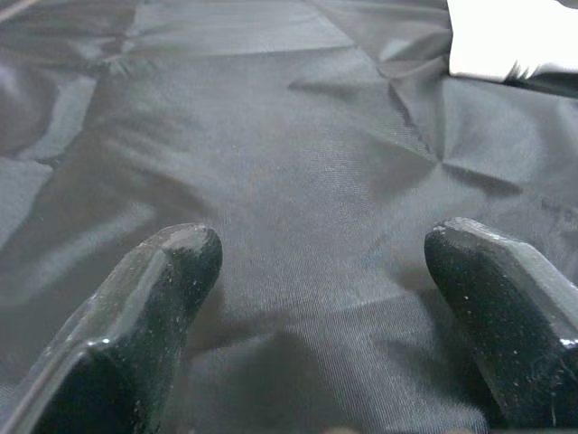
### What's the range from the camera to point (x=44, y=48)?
33.0 cm

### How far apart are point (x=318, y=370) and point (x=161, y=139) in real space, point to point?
16.3 cm

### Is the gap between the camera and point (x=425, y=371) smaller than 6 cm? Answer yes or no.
No

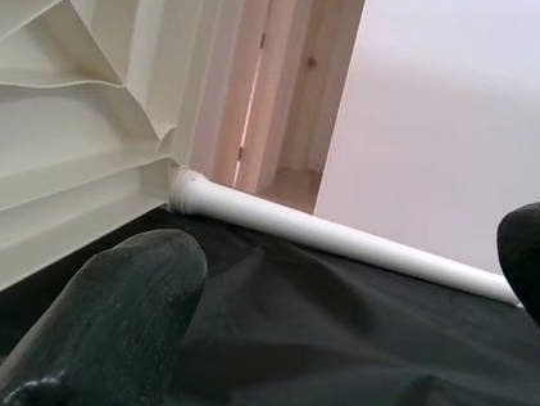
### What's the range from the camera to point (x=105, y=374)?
6.5 cm

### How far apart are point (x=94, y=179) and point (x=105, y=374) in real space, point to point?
38.4 cm

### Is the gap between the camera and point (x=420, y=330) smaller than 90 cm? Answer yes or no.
Yes

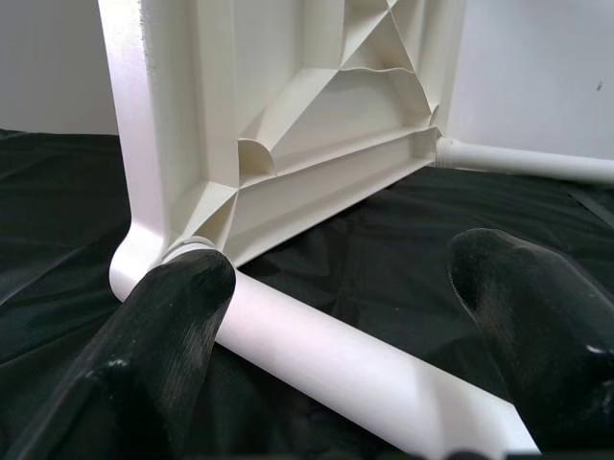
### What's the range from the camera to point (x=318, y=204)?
33.6 cm

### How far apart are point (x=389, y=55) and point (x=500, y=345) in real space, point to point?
37.0 cm

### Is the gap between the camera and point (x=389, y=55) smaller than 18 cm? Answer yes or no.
No

